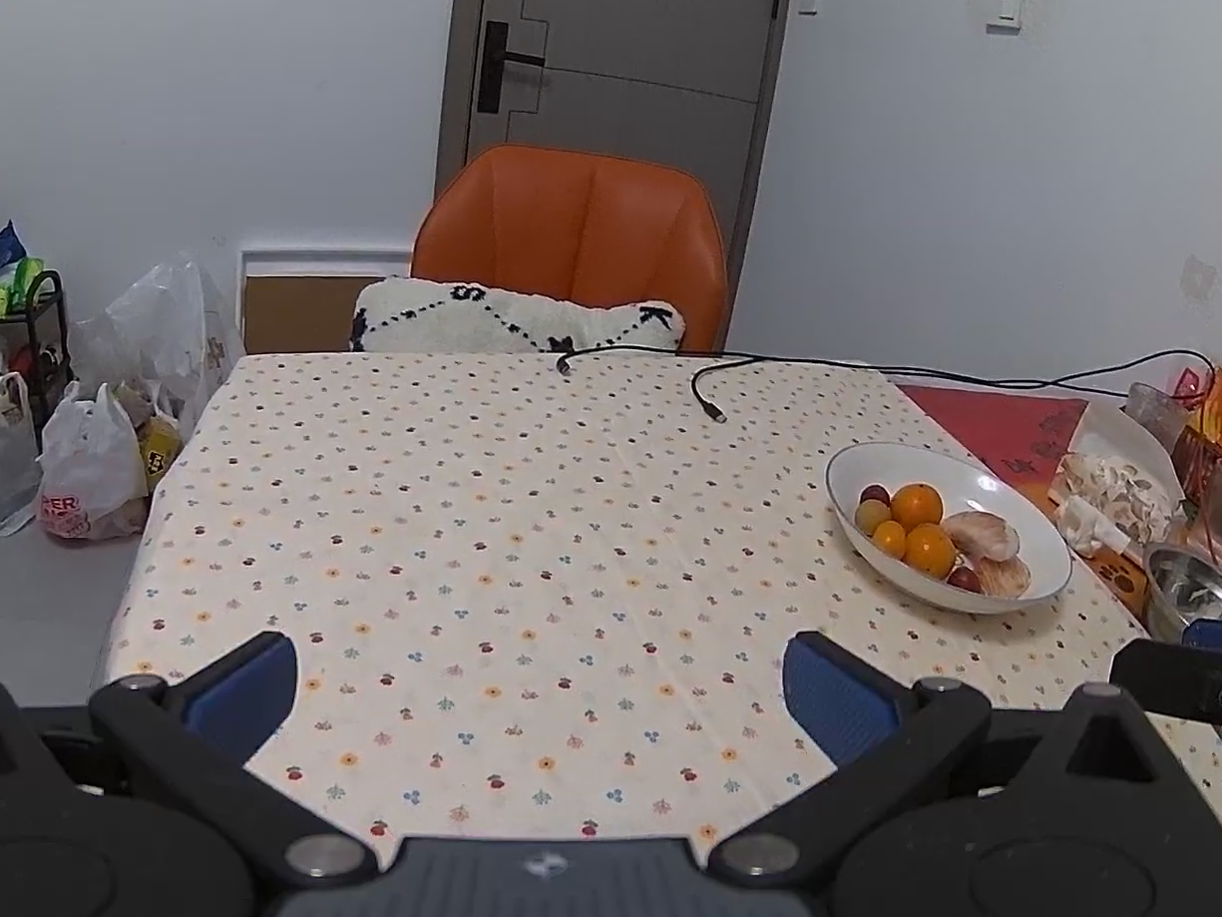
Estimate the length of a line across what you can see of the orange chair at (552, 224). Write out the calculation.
True size ≈ 45.3 cm
Edges: (439, 194), (729, 271)
Size in pixels = sqrt((729 - 439)^2 + (271 - 194)^2) = 300 px
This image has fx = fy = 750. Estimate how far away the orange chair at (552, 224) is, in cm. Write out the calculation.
Distance from the camera = focal length * true size / size in pixels = 750 * 45.3 / 300 = 113.2 cm
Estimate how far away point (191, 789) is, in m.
0.067
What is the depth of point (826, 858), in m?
0.059
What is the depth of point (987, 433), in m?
0.727
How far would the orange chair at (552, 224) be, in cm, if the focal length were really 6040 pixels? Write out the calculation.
Distance from the camera = focal length * true size / size in pixels = 6040 * 45.3 / 300 = 912.0 cm
